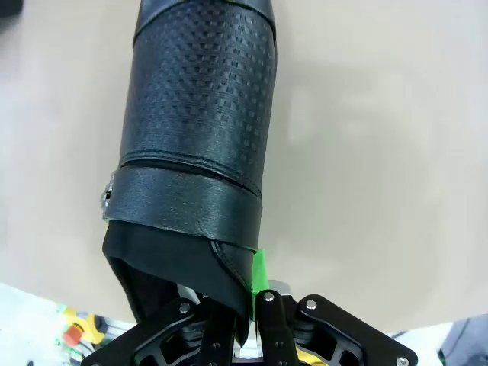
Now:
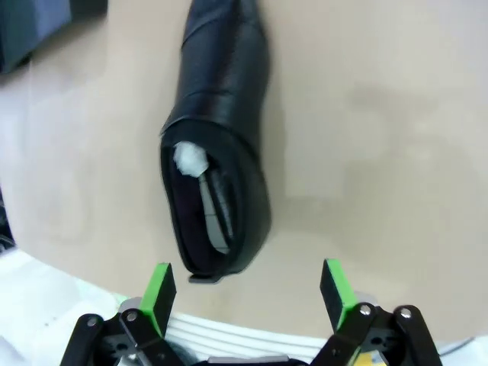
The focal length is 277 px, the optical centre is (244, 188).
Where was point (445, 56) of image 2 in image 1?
[385, 50]
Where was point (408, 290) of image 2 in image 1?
[342, 288]
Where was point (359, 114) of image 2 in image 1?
[284, 113]
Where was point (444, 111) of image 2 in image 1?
[380, 109]
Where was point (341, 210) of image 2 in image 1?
[266, 214]
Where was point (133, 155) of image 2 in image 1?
[49, 161]
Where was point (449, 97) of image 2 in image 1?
[387, 94]
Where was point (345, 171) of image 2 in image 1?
[268, 173]
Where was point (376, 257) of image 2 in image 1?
[306, 259]
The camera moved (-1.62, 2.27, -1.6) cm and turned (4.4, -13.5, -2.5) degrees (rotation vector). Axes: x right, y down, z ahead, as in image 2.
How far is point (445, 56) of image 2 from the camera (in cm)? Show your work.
Same point in image 1: (385, 50)
Lens distortion: too large to triangulate
Depth by eye ≈ 17.6 cm
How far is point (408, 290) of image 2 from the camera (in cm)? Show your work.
Same point in image 1: (342, 288)
Lens distortion: too large to triangulate
Depth by eye ≈ 23.7 cm
